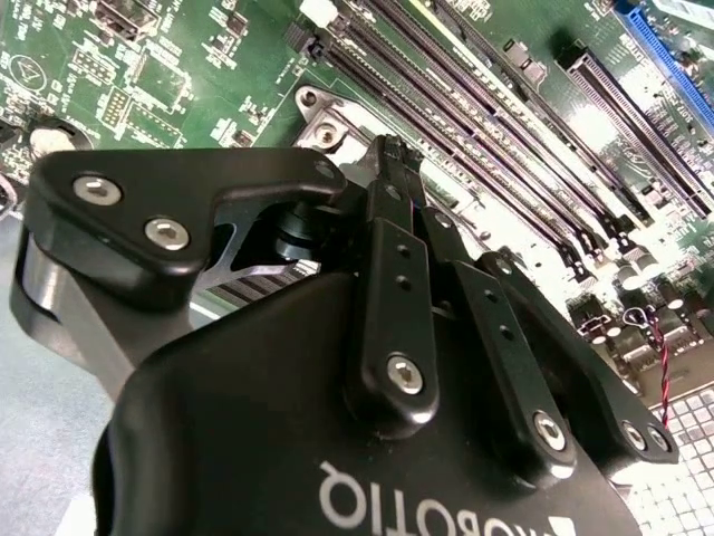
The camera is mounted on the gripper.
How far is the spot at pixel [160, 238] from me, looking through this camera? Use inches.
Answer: 2.9 in, roughly.
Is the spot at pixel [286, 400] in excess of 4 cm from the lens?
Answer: yes
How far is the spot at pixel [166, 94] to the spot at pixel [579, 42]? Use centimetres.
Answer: 14.3 cm
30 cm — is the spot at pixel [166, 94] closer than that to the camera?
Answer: yes
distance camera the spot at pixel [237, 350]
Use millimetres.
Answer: It's 68 mm away.
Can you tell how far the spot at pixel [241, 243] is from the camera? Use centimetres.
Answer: That's 10.8 cm.
